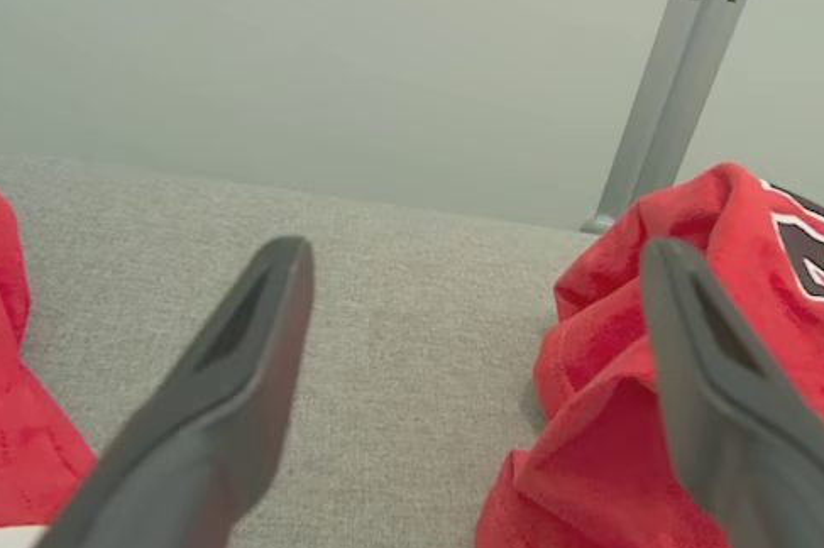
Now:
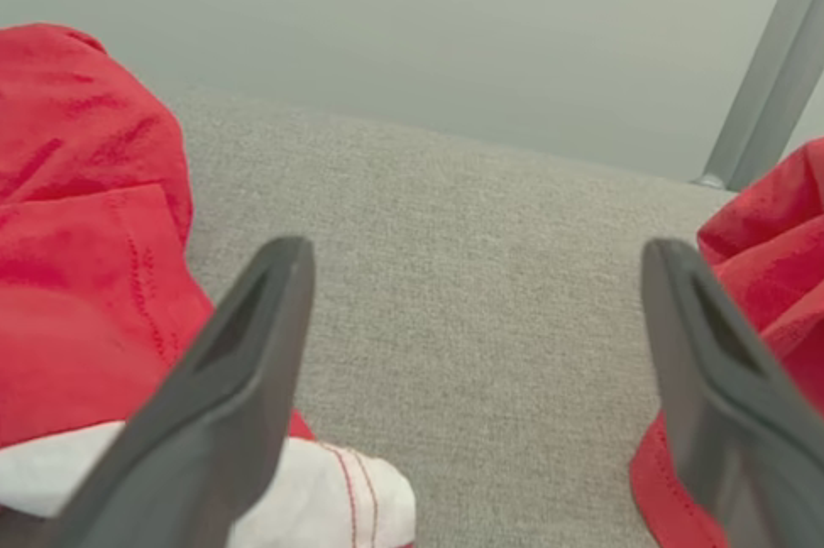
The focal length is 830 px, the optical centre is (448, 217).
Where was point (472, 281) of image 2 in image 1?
[329, 350]
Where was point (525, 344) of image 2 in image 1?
[379, 411]
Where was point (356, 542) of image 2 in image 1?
out of view
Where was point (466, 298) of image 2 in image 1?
[321, 368]
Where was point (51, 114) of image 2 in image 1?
out of view
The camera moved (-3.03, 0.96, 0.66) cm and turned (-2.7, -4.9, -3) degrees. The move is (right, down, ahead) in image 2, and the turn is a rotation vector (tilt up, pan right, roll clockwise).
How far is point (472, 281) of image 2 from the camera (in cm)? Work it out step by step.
Match in image 1: (329, 350)
Lens distortion: small
With the camera's turn undone = (329, 350) rotated by (2.7, 4.9, 3) degrees = (396, 305)
Shift in x = 396 - 472 = -76 px
Pixels from centre = 396 - 448 = -52 px
Depth = (focal length * move right - pixels from centre * move ahead) / shift = (830 * (-3.03) - (-52) * 0.66) / (-76) = (-2514.9 - (-34.32)) / (-76) = -2480.58 / (-76) = 32.6 cm
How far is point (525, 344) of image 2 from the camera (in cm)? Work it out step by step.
Match in image 1: (379, 411)
Lens distortion: small
With the camera's turn undone = (379, 411) rotated by (2.7, 4.9, 3) degrees = (442, 368)
Shift in x = 442 - 525 = -83 px
Pixels from centre = 442 - 448 = -6 px
Depth = (focal length * move right - pixels from centre * move ahead) / shift = (830 * (-3.03) - (-6) * 0.66) / (-83) = (-2514.9 - (-3.96)) / (-83) = -2510.94 / (-83) = 30.3 cm
